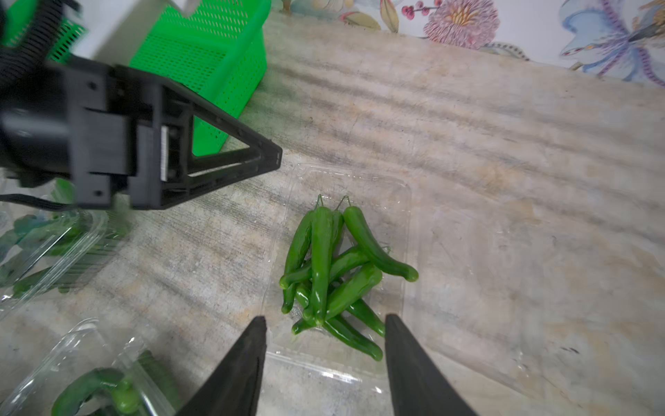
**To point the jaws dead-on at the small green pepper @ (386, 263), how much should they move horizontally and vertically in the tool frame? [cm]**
To center the small green pepper @ (386, 263) on the tool axis, the gripper moves 5.5 cm to the right and 5.4 cm down.

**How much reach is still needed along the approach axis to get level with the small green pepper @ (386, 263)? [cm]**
Only counting the approach direction, the small green pepper @ (386, 263) is forward of the fingertip plane by 10.1 cm.

